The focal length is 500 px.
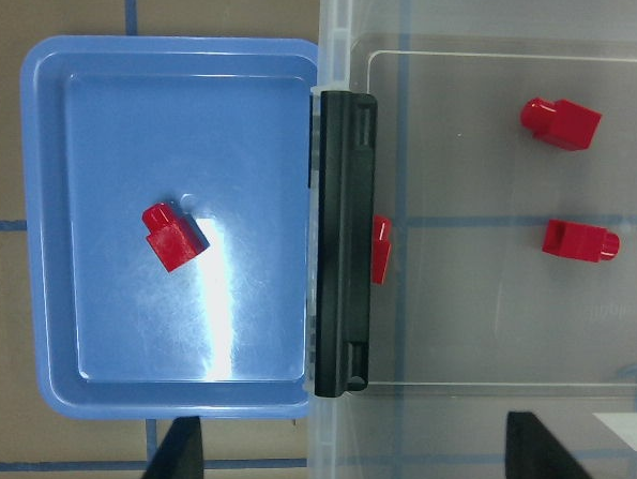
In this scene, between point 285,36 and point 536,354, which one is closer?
point 285,36

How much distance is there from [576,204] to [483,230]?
0.09m

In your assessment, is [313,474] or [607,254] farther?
[607,254]

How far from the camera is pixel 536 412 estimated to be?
480 millimetres

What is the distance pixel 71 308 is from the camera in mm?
449

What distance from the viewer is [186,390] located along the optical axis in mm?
457

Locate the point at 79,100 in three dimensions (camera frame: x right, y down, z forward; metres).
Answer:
(-0.208, -0.121, 0.432)

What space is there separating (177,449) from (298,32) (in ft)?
1.27

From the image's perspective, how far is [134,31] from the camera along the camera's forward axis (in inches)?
16.86

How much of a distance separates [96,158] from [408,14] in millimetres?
298

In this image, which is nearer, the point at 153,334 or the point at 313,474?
the point at 313,474

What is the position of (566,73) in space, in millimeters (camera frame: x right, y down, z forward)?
(220, -147, 444)

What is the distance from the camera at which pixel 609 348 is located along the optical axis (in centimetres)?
47.5

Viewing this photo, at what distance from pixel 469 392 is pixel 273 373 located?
18.8 cm

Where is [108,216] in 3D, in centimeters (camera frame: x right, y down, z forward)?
(-18.9, -2.0, 44.5)

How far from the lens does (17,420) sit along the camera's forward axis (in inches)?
18.28

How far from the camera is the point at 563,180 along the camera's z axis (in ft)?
1.49

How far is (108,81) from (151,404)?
28.7 cm

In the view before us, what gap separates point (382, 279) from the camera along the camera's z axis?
42.4 cm

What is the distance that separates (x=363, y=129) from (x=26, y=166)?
299 mm

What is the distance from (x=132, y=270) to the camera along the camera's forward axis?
45.1 centimetres
